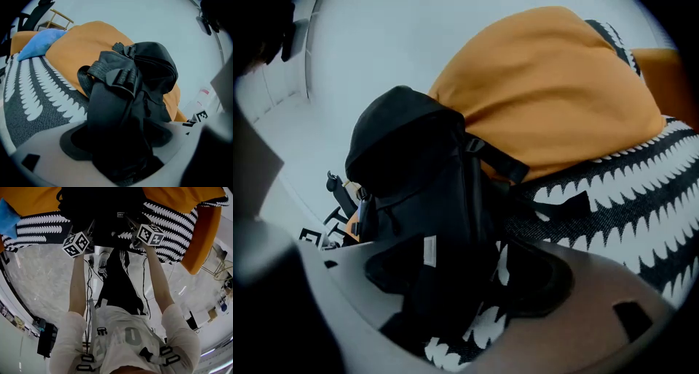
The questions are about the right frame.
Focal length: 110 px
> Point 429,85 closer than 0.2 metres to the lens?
no
